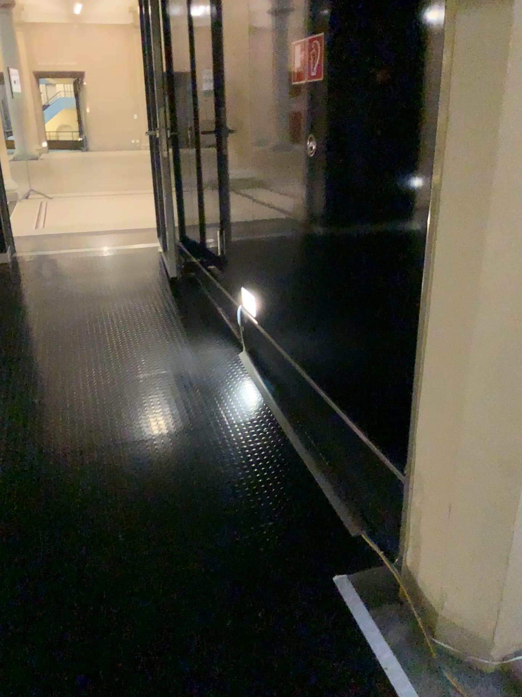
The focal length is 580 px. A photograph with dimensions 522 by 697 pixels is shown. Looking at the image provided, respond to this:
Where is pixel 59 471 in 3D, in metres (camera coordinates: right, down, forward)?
(-0.83, 0.54, 2.39)

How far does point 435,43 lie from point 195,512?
1.70 meters

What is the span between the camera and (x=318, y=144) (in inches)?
86.2

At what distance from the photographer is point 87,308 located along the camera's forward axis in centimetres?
418

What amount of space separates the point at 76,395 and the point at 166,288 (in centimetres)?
174

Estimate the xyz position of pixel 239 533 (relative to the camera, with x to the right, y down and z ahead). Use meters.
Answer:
(-0.07, 0.69, 2.06)

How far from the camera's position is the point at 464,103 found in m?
1.34

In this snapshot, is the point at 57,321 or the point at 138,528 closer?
the point at 138,528

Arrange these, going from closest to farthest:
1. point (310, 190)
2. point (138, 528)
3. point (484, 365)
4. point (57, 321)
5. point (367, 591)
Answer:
point (484, 365)
point (367, 591)
point (138, 528)
point (310, 190)
point (57, 321)

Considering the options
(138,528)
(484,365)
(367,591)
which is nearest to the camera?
(484,365)

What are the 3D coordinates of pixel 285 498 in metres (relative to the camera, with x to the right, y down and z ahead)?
(0.10, 0.61, 2.24)

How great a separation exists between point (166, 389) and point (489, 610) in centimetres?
184

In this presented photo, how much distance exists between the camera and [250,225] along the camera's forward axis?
14.2 feet

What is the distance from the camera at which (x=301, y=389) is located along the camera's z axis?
268cm

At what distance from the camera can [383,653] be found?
1636mm

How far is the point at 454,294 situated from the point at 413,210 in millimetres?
276

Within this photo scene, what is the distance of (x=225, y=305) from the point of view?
150 inches

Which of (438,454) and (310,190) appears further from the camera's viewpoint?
(310,190)

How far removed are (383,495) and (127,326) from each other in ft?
7.58

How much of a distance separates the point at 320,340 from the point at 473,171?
110cm

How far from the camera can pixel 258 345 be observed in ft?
10.8

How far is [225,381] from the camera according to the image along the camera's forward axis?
10.2 feet
